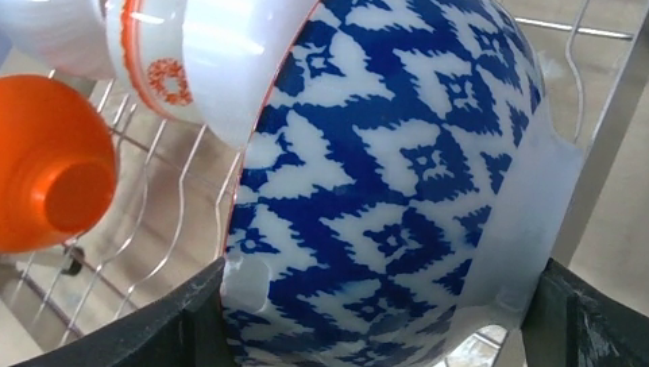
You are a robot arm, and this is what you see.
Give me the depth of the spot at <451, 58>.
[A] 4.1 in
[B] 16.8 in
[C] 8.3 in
[A] 4.1 in
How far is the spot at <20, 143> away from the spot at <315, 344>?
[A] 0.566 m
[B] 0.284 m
[B] 0.284 m
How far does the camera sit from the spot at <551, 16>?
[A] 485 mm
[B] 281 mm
[B] 281 mm
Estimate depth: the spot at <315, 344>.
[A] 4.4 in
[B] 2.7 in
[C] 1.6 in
[A] 4.4 in
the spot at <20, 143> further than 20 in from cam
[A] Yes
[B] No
[B] No
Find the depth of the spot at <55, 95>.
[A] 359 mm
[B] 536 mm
[A] 359 mm
